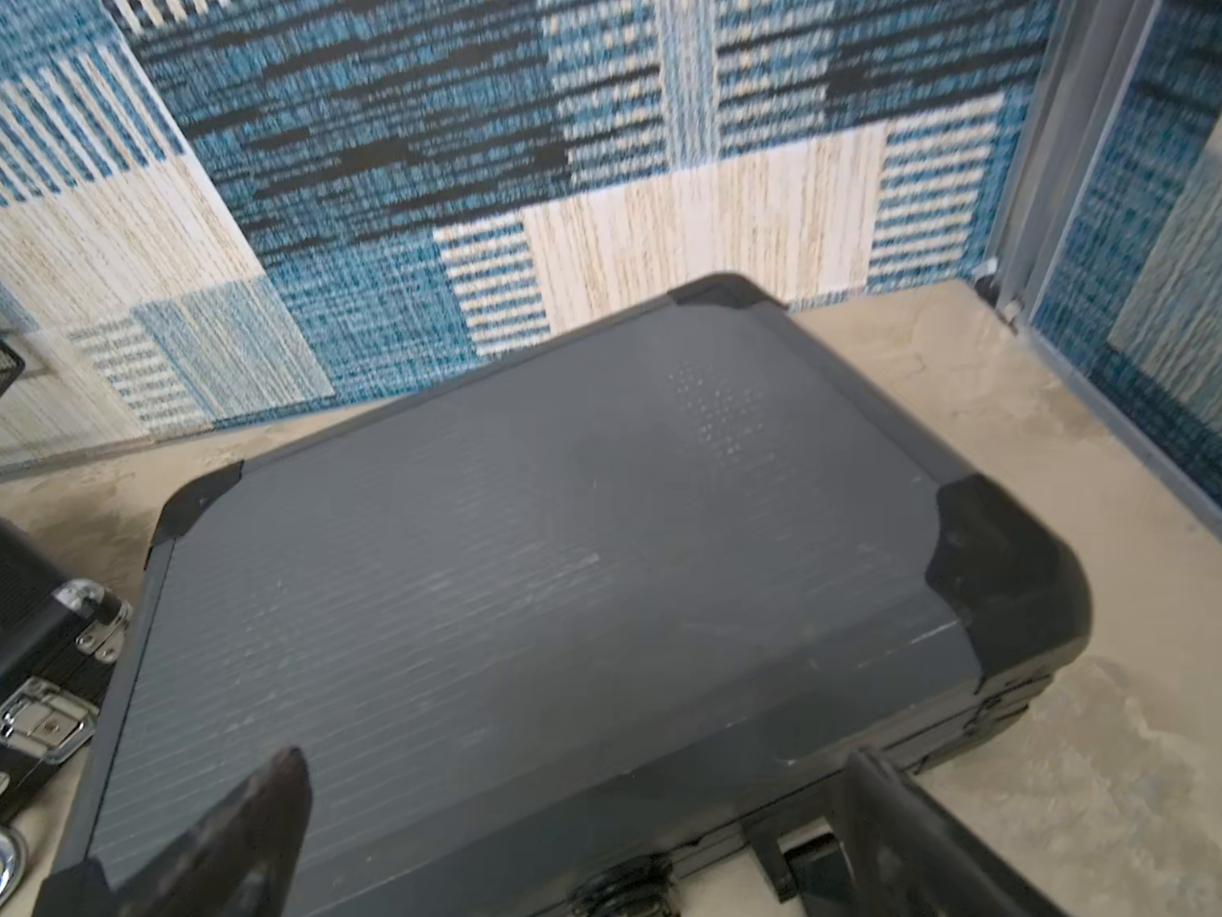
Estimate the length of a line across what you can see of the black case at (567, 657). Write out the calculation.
Real span ≈ 30.3 cm
Endpoints: (56, 860), (999, 487)
Apparent span = √((999 - 56)² + (860 - 487)²) = 1014 px
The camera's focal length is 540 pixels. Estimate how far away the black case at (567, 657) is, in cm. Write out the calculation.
Depth = focal length · real span / apparent span = 540 · 30.3 / 1014 = 16.1 cm
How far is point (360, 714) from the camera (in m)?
0.170
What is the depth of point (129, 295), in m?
0.445
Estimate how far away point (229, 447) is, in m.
0.472
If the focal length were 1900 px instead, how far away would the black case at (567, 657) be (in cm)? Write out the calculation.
Depth = focal length · real span / apparent span = 1900 · 30.3 / 1014 = 56.8 cm
